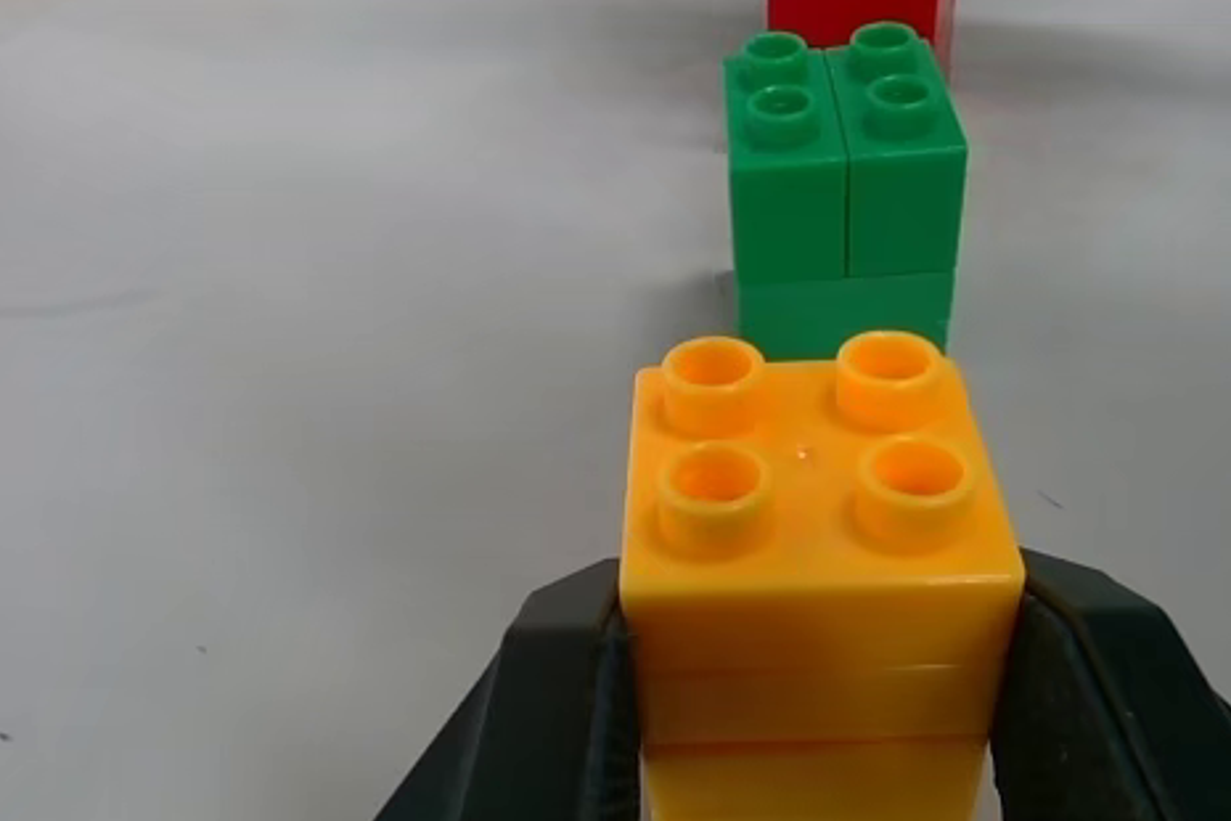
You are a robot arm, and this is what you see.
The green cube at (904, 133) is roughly 1.4 cm across.
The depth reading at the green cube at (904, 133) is 12.4 cm.
